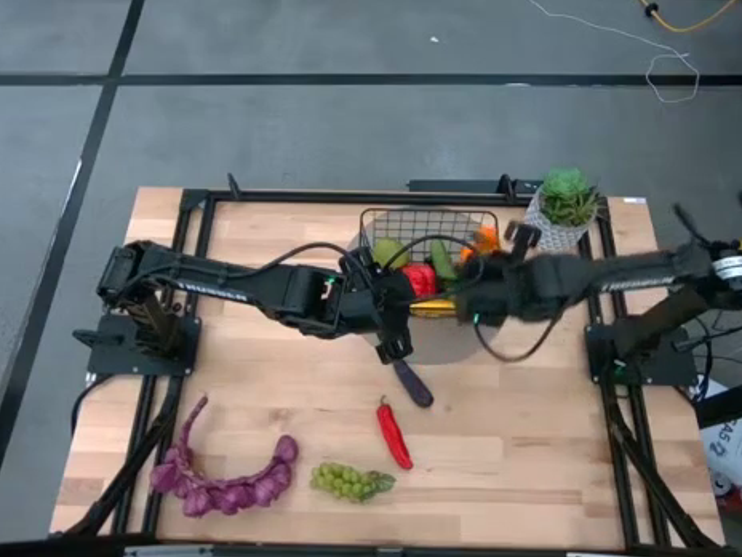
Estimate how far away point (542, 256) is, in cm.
68.3
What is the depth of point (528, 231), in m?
0.801
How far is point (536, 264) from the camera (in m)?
0.684
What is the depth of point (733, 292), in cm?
64.9
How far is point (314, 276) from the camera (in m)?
0.645
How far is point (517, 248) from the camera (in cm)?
81.8
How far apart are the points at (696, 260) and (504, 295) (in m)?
0.242
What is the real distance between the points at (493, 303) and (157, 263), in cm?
44.8
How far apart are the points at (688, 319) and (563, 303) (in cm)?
27.0
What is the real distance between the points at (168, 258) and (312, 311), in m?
0.193
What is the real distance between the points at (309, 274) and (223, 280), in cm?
10.7
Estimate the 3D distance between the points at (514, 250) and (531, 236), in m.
0.037
